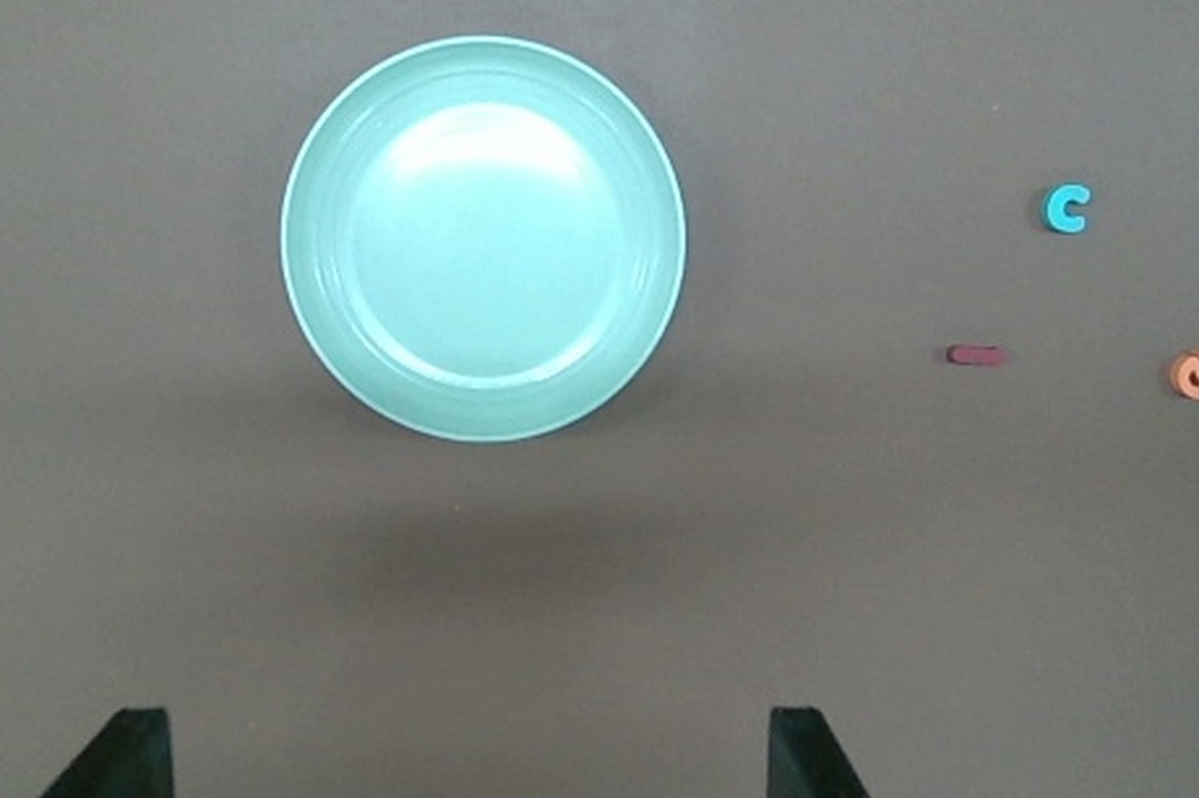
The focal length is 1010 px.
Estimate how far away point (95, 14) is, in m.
0.497
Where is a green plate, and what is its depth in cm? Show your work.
Position in the image: (480, 220)
Edge pixels: (282, 238), (684, 238)
Size in the image = 684 - 282 = 402 px
Physical size ≈ 19.7 cm
Distance from the camera = focal length · physical size / size in the image = 1010 · 19.7 / 402 = 49.5 cm
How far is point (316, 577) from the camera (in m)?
0.544
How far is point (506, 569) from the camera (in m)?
0.546
